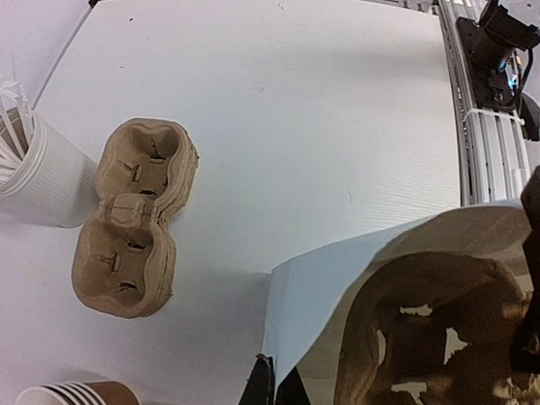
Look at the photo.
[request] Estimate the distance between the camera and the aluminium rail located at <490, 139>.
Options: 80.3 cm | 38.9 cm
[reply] 38.9 cm
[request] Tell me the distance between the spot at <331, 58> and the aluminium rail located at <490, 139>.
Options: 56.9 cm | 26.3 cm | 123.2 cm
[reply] 26.3 cm
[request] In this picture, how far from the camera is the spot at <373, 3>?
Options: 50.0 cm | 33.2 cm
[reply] 50.0 cm
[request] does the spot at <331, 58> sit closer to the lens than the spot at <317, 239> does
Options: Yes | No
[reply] No
